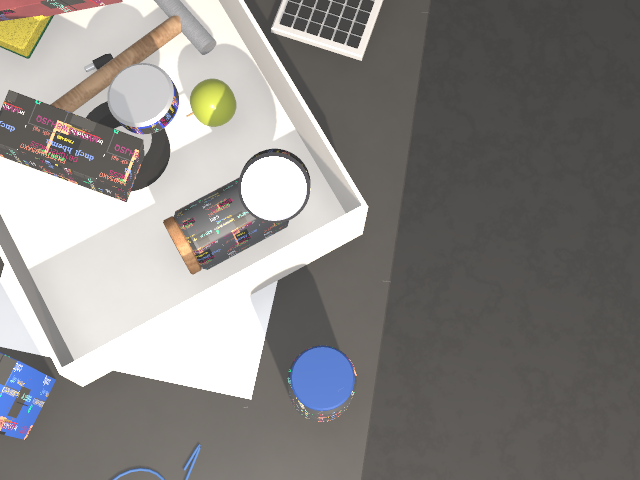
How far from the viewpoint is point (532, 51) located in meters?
2.32

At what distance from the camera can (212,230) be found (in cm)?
118.8

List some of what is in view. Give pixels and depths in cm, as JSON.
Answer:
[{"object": "can", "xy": [274, 186], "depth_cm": 115.4}, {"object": "box", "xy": [69, 146], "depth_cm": 114.0}]

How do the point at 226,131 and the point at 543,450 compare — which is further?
the point at 543,450

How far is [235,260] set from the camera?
4.142 feet

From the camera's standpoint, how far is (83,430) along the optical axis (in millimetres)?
1207

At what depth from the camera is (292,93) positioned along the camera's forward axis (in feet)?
3.97

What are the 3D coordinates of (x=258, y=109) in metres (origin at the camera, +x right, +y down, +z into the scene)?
(-0.082, -0.174, 1.317)

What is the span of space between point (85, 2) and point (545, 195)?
4.136ft

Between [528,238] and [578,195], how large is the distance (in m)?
0.16

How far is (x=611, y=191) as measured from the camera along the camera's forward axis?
7.319 ft

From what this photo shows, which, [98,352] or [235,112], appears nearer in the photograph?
[98,352]

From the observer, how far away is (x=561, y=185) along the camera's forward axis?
223.3cm

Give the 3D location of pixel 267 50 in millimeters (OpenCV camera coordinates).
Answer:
(-65, -234, 1219)

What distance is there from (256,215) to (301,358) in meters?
0.18

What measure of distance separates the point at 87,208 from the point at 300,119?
0.30 meters

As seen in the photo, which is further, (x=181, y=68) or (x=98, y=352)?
(x=181, y=68)

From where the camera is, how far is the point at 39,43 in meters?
1.34
